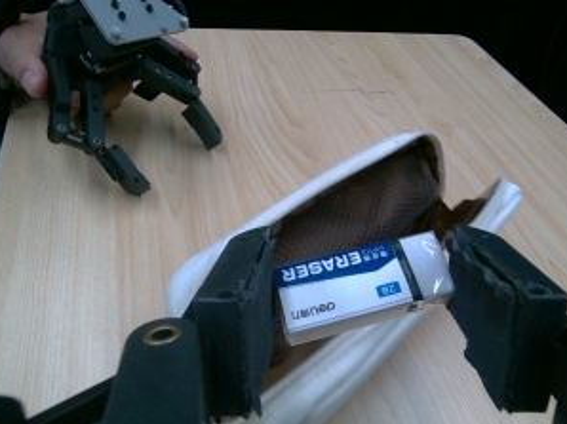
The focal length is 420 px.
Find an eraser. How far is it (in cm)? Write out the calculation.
Pixel: (358, 286)
Edge pixels: (354, 249), (373, 321)
Apparent size = sqrt((373 - 354)^2 + (321 - 249)^2) = 74 px
Physical size: about 1.7 cm
Distance = focal length * physical size / apparent size = 420 * 1.7 / 74 = 9.6 cm
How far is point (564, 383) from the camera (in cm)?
6.9
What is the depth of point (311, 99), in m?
0.46
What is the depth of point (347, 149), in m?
0.41
